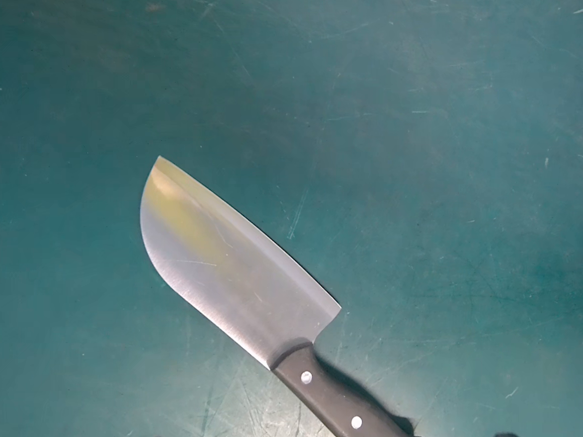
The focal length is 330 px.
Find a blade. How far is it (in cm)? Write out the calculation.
Position in the image: (214, 257)
Opposite edges: (142, 196), (313, 341)
Apparent size = √((313 - 142)² + (341 - 196)²) = 224 px
Real size ≈ 14.4 cm
Distance from the camera = focal length · real size / apparent size = 330 · 14.4 / 224 = 21.2 cm
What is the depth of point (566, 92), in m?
0.28
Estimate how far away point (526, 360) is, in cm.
27.6
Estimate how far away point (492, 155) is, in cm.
26.8
